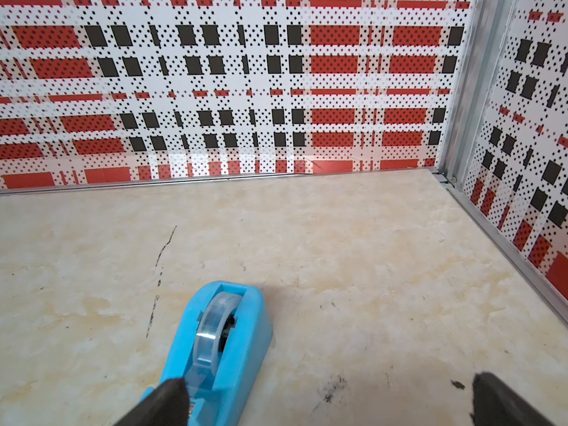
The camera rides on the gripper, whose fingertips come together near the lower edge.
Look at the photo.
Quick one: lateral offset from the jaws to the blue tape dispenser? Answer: left 6.8 centimetres
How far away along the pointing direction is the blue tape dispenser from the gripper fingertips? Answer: 8.6 centimetres
